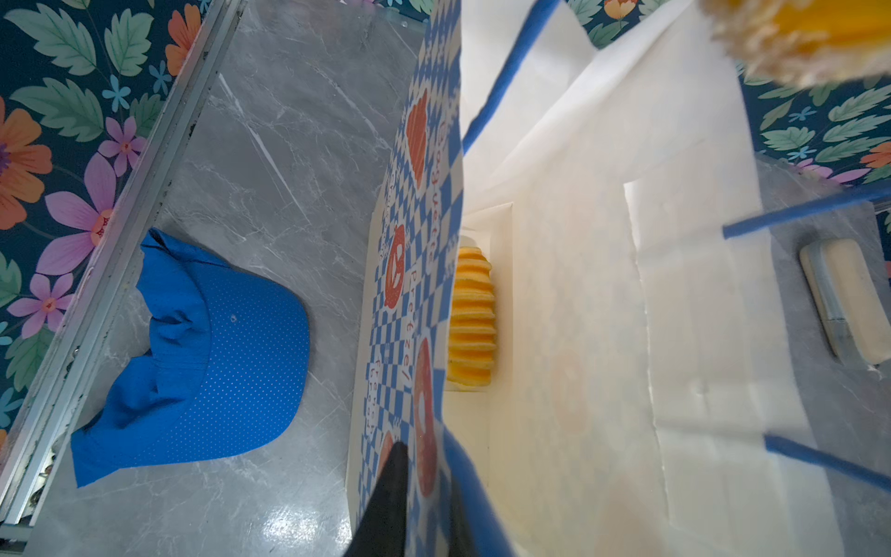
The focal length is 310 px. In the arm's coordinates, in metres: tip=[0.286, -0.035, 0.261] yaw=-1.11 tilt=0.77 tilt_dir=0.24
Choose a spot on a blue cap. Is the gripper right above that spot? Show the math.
Blue cap: pixel (202, 399)
Going straight down, the gripper lands at: (425, 462)
Offset right in the image ≈ -0.151 m
Offset up in the image ≈ 0.008 m
Image right, in the arm's axes = (cos(yaw), sin(yaw)) = (cos(-1.11), sin(-1.11)) = (0.445, -0.896)
Image up, in the arm's axes = (-sin(yaw), cos(yaw)) = (0.896, 0.445)
Move = offset right * image right + offset up * image up = -0.151 * (0.445, -0.896) + 0.008 * (0.896, 0.445) = (-0.060, 0.139) m
Target = tip + move = (0.286, -0.035) + (-0.060, 0.139) = (0.226, 0.104) m
Distance to move = sqrt((-0.060)^2 + 0.139^2) = 0.151 m
Lined up (within 0.02 m)? 0.151 >= 0.02, so no
